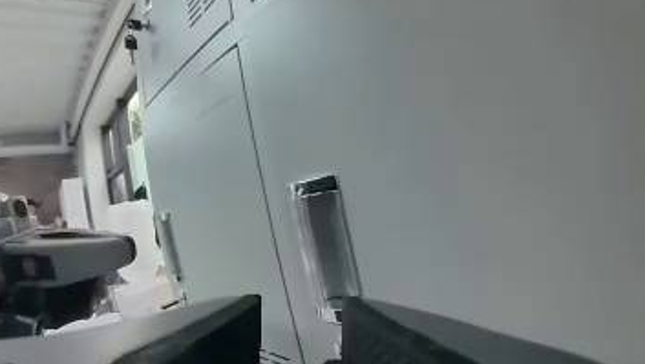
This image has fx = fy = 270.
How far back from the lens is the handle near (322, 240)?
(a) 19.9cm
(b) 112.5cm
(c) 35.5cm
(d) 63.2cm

(a)

